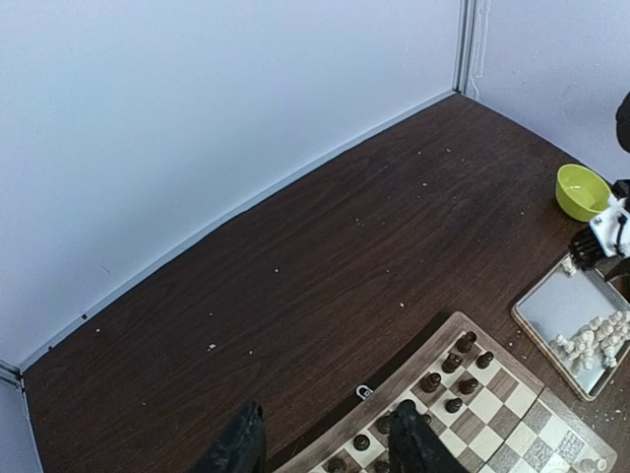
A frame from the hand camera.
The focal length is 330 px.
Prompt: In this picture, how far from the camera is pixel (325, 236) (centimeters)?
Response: It's 49.1 cm away.

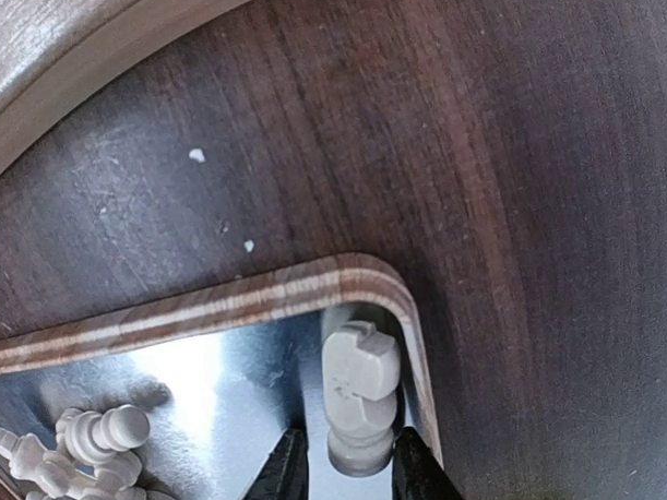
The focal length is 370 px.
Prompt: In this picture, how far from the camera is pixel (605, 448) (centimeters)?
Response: It's 11.0 cm away.

